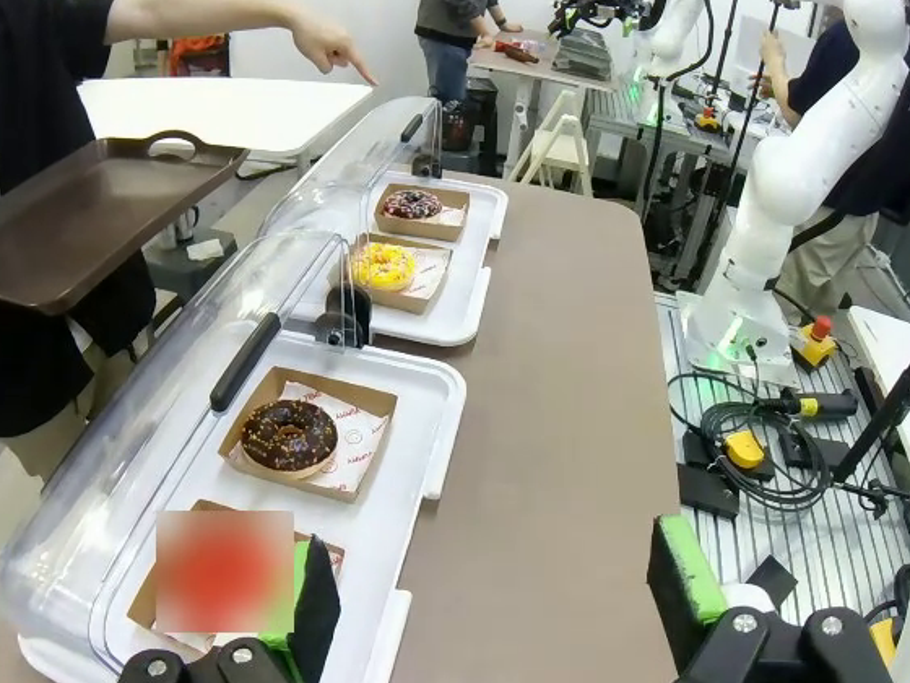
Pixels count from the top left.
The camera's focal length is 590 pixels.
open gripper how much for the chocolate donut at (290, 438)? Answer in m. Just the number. 0.091
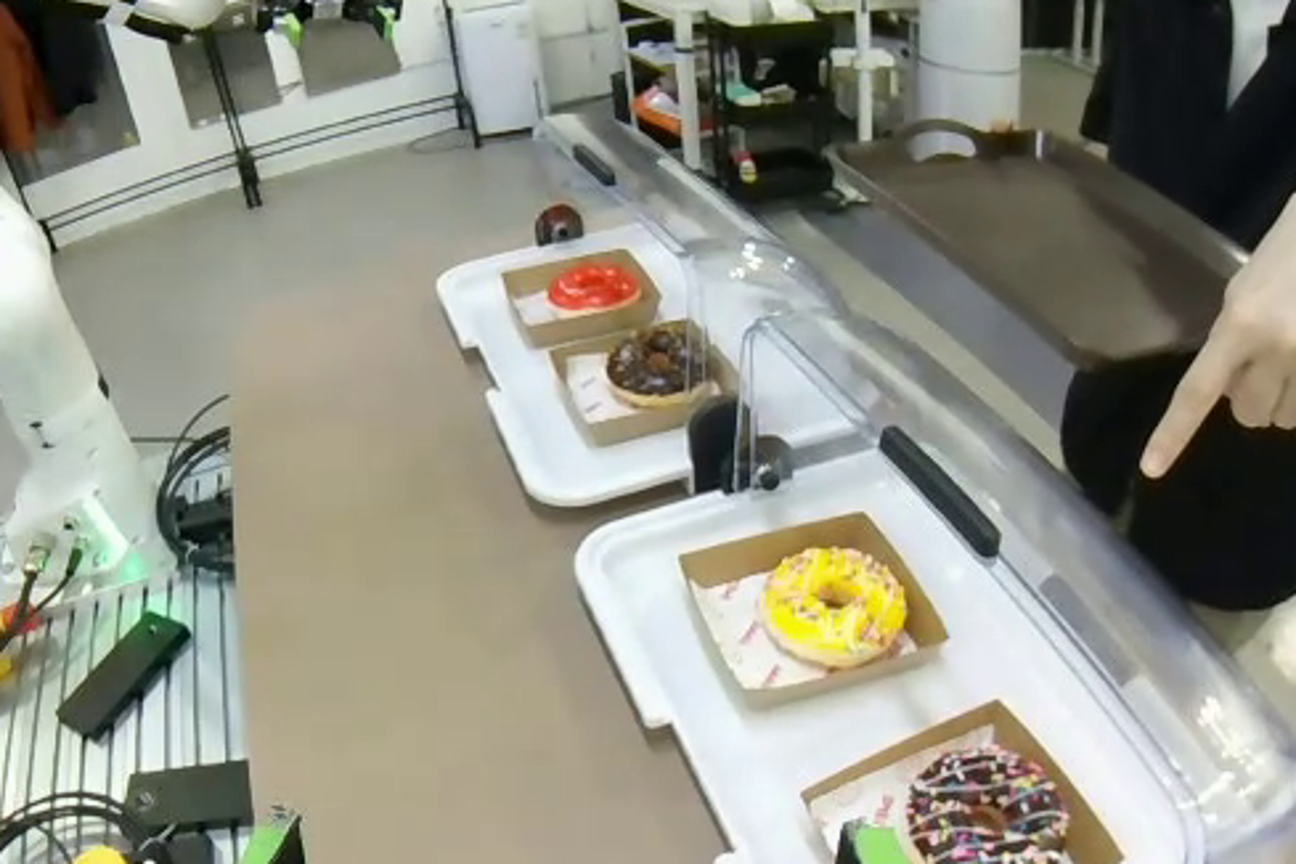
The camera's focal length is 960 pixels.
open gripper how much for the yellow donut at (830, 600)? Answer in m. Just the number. 0.093
